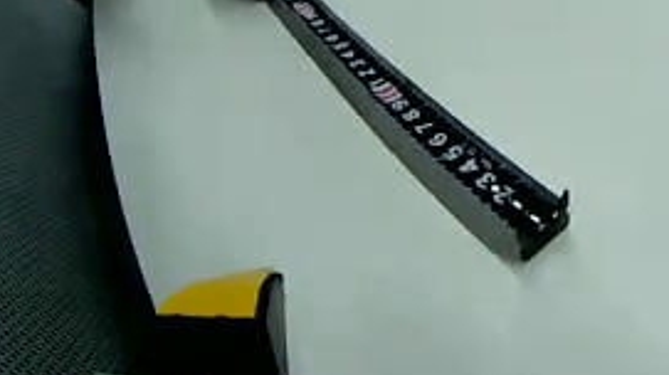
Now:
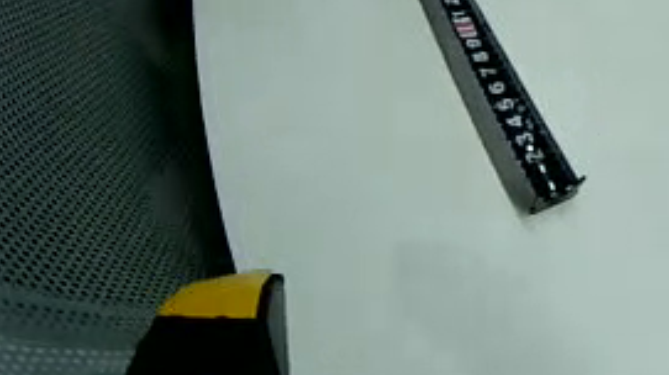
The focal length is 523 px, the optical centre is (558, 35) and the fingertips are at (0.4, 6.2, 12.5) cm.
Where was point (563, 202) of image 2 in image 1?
[555, 235]
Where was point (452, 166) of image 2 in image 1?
[415, 230]
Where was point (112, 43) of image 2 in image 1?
[52, 222]
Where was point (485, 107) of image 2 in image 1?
[431, 163]
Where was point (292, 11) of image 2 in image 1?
[207, 131]
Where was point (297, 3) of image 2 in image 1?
[211, 123]
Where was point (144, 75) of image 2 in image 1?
[90, 246]
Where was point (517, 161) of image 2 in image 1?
[485, 206]
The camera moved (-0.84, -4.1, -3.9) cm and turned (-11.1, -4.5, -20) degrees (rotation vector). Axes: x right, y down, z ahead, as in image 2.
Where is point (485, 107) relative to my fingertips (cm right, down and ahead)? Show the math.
In image 1: (431, 163)
Lens distortion: small
With the camera's turn undone = (431, 163) rotated by (11.1, 4.5, 20) degrees = (458, 18)
Disparity in y = 18 - 107 = -89 px
Pixels from centre = 18 - 35 = -17 px
Depth = (focal length * move down - pixels from centre * move ahead) / disparity = (523 * (-4.1) - (-17) * (-3.9)) / (-89) = (-2144.3 - 66.3) / (-89) = -2210.6 / (-89) = 24.8 cm
Right of the camera = (x - centre x) * depth / focal length = (485 - 558) * 24.8 / 523 = -3.5 cm
Down from the camera = (y - centre y) * depth / focal length = (107 - 35) * 24.8 / 523 = 3.4 cm
From the fingertips = (right, down, depth) - fingertips = (-3.5, 3.4, 24.8) - (0.4, 6.2, 12.5) = (-3.9, -2.8, 12.3) cm
Between the fingers? no
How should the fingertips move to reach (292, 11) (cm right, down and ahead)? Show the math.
In image 1: (207, 131)
Lens distortion: large, but it mostly cancels out here
With the camera's turn undone = (207, 131) rotated by (11.1, 4.5, 20) degrees = (268, -85)
Disparity in y = -85 - 11 = -96 px
Pixels from centre = -85 - 35 = -120 px
Depth = (focal length * move down - pixels from centre * move ahead) / disparity = (523 * (-4.1) - (-120) * (-3.9)) / (-96) = (-2144.3 - 468) / (-96) = -2612.3 / (-96) = 27.2 cm
Right of the camera ~ -15.2 cm
Down from the camera ~ -1.4 cm
From the fingertips = (right, down, depth) - fingertips = (-15.2, -1.4, 27.2) - (0.4, 6.2, 12.5) = (-15.6, -7.6, 14.7) cm
Between the fingers? no
